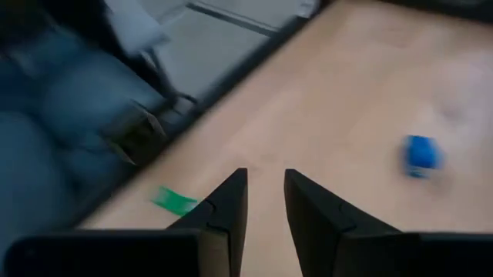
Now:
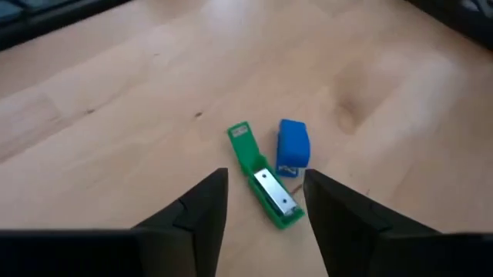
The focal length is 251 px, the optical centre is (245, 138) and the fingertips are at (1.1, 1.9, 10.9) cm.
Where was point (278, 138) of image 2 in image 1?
[409, 150]
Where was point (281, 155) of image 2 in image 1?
[413, 161]
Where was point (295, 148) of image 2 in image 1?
[422, 153]
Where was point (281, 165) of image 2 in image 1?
[412, 169]
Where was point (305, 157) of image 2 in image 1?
[428, 158]
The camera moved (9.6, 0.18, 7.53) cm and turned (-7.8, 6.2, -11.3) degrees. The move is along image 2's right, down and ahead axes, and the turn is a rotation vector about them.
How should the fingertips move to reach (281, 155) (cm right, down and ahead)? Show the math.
In image 1: (413, 161)
Lens distortion: small
With the camera's turn undone = (413, 161) rotated by (7.8, -6.2, 11.3) degrees = (371, 154)
Parallax in x = 371 - 281 = 90 px
Pixels from centre = 371 - 245 = 126 px
Depth = (focal length * move right - pixels from centre * move ahead) / parallax = (251 * 9.6 - 126 * 7.53) / 90 = (2409.6 - 948.78) / 90 = 1460.82 / 90 = 16.2 cm
Right of the camera = (x - centre x) * depth / focal length = (281 - 245) * 16.2 / 251 = 2.3 cm
Down from the camera = (y - centre y) * depth / focal length = (155 - 138) * 16.2 / 251 = 1.1 cm
From the fingertips = (right, down, depth) - fingertips = (2.3, 1.1, 16.2) - (1.1, 1.9, 10.9) = (1.2, -0.8, 5.3) cm
Between the fingers? no
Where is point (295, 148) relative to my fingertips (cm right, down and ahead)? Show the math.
In image 1: (422, 153)
Lens distortion: small
With the camera's turn undone = (422, 153) rotated by (7.8, -6.2, 11.3) degrees = (381, 149)
Parallax in x = 381 - 295 = 86 px
Pixels from centre = 381 - 245 = 136 px
Depth = (focal length * move right - pixels from centre * move ahead) / parallax = (251 * 9.6 - 136 * 7.53) / 86 = (2409.6 - 1024.08) / 86 = 1385.52 / 86 = 16.1 cm
Right of the camera = (x - centre x) * depth / focal length = (295 - 245) * 16.1 / 251 = 3.2 cm
Down from the camera = (y - centre y) * depth / focal length = (148 - 138) * 16.1 / 251 = 0.6 cm
From the fingertips = (right, down, depth) - fingertips = (3.2, 0.6, 16.1) - (1.1, 1.9, 10.9) = (2.1, -1.3, 5.2) cm
Between the fingers? no
